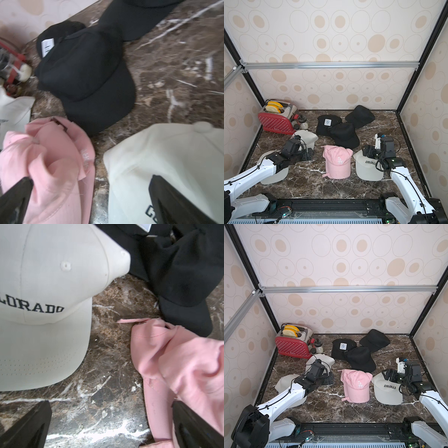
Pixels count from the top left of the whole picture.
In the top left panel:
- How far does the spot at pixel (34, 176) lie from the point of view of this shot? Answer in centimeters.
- Around 14.2 cm
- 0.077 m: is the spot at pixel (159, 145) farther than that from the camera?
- Yes
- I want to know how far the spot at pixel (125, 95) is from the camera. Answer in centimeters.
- Around 25.3 cm
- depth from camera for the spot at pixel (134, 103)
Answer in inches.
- Around 9.9 in
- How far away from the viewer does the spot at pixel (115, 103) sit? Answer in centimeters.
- Around 25.0 cm
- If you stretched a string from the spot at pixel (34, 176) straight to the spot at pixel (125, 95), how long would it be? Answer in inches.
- Around 7.7 in
